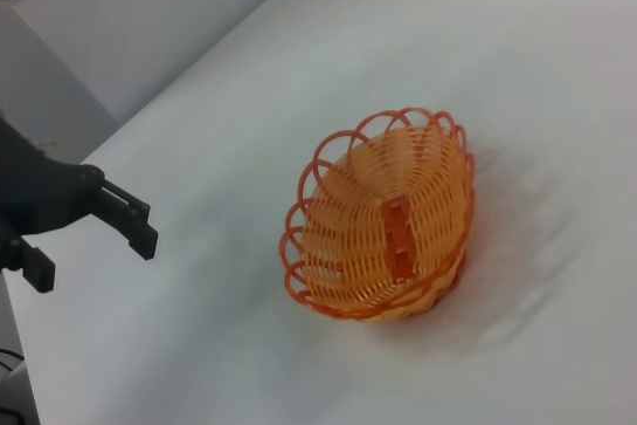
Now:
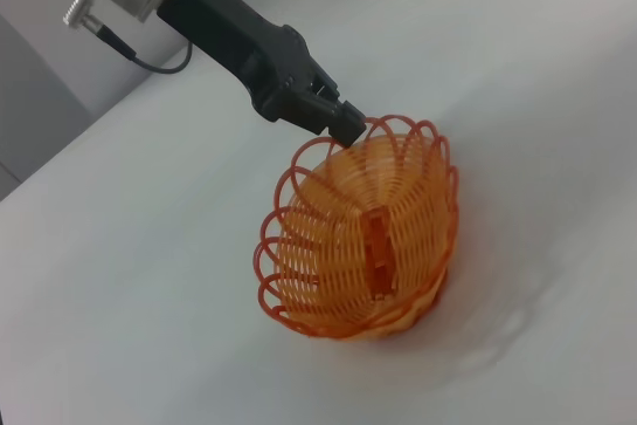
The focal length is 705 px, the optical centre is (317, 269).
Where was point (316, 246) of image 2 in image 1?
[338, 235]
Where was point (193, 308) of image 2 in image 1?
[219, 299]
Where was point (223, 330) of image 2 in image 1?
[249, 318]
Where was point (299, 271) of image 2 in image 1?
[323, 258]
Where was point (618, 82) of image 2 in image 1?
[629, 69]
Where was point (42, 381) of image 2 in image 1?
[76, 372]
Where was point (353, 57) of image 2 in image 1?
[370, 56]
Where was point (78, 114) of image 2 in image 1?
[104, 121]
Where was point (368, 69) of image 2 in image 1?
[385, 66]
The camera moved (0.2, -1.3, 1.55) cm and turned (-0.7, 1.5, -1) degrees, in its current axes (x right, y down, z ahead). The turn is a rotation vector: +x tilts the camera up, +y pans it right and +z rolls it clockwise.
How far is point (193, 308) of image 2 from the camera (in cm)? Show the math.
Match in image 1: (219, 299)
Lens distortion: small
Without the rotation = (219, 299) rotated by (0.7, -1.5, 1) degrees = (200, 289)
Disparity in y = 289 − 308 = -19 px
Pixels from centre = 289 − 269 = 20 px
Depth = (focal length × move down − pixels from centre × move ahead) ÷ disparity = (705 × (-1.3) − 20 × 1.55) ÷ (-19) = (-916.5 − 31) ÷ (-19) = -947.5 ÷ (-19) = 49.9 cm
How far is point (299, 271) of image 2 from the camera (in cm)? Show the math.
Match in image 1: (323, 258)
Lens distortion: small
Without the rotation = (323, 258) rotated by (0.7, -1.5, 1) degrees = (305, 249)
Disparity in y = 249 − 271 = -22 px
Pixels from centre = 249 − 269 = -20 px
Depth = (focal length × move down − pixels from centre × move ahead) ÷ disparity = (705 × (-1.3) − (-20) × 1.55) ÷ (-22) = (-916.5 − (-31)) ÷ (-22) = -885.5 ÷ (-22) = 40.2 cm
